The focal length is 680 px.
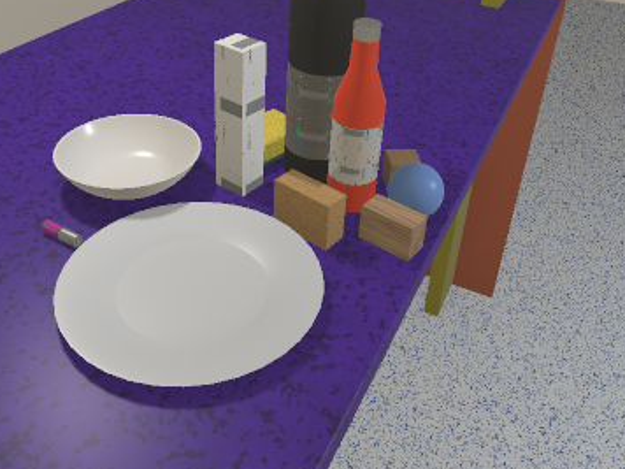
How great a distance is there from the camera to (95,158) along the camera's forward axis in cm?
86.9

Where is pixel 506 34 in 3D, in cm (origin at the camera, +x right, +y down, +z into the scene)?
(39.2, -40.5, 133.9)

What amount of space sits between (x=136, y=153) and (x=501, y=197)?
127.7cm

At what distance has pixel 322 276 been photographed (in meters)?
0.71

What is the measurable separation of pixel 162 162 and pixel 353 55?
0.31 metres

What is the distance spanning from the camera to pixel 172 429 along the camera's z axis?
0.58 meters

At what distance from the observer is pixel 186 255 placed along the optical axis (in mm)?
742

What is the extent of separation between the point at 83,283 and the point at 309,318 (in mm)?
230

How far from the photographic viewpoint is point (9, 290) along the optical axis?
69.0 centimetres

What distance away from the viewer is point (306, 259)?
2.412 feet

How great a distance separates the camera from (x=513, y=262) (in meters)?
2.27

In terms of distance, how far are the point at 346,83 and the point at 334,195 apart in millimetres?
126

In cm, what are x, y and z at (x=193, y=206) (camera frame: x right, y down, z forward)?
(-14.0, -3.5, 79.6)

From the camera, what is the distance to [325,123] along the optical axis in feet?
2.66

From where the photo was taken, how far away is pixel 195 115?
3.280ft

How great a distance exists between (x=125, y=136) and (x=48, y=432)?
43.8 centimetres

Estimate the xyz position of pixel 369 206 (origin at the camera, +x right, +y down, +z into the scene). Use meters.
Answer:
(0.063, -0.033, 0.762)
